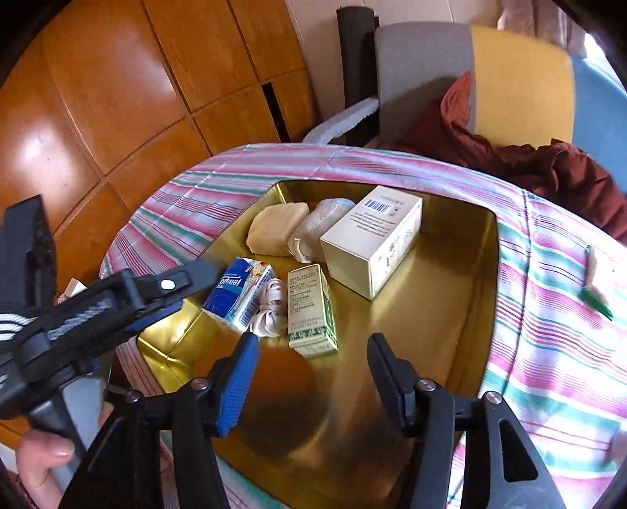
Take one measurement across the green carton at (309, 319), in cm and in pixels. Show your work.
Actual size: about 7.8 cm
Opposite edges: (302, 267), (315, 357)
Size in the image = sqrt((315 - 302)^2 + (357 - 267)^2) = 91 px
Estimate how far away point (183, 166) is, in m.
0.739
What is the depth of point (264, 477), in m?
0.137
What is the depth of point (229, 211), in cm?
39.9
